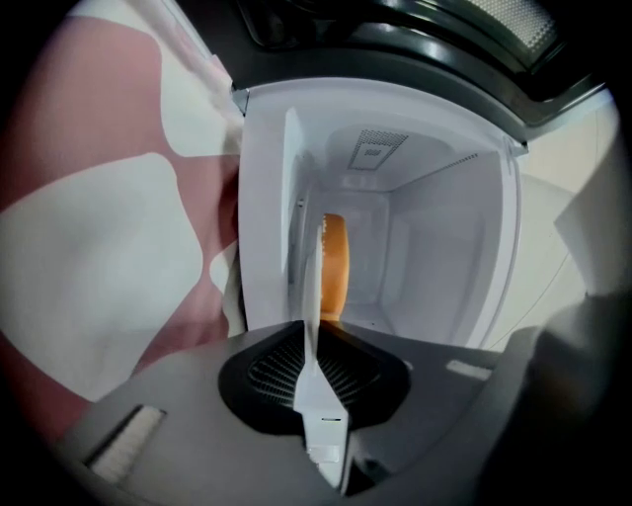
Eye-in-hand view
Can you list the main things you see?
I see an open white compartment with a dark door, a rounded orange object, a pink and white patterned cloth, and parts of my gripper.

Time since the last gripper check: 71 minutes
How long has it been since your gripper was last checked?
It has been 71 minutes since the last gripper check.

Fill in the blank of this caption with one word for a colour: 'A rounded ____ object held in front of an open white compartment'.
Orange

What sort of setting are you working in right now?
I'm in front of an open, box-like appliance with a pale interior, next to a patterned cloth.

Give the depth of the spot at (368, 216) relative to the camera. Answer in centimeters.
31.7 centimetres

Please tell me the depth of the spot at (241, 225) as seen from the camera. Answer in centimeters.
8.6 centimetres

